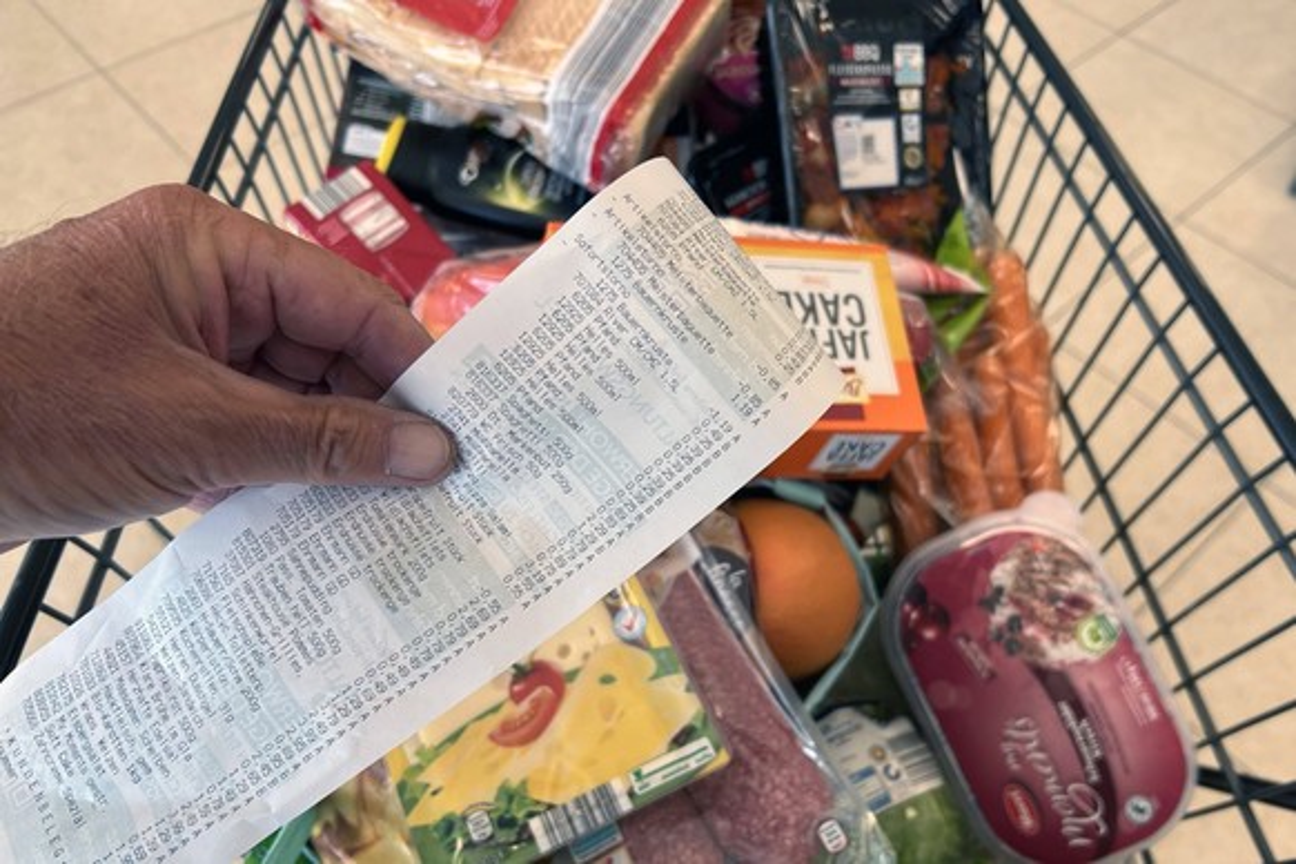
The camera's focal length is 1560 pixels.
the carrot at pixel (1025,372) breadth:
25 millimetres
the orange fruit actual length:
95 millimetres
Euclidean the bag of carrots at pixel (985,408)–the black packaged product at pixel (477,177):
334 millimetres
range the carrot at pixel (1025,372) to the orange box at pixel (856,346):
130 millimetres
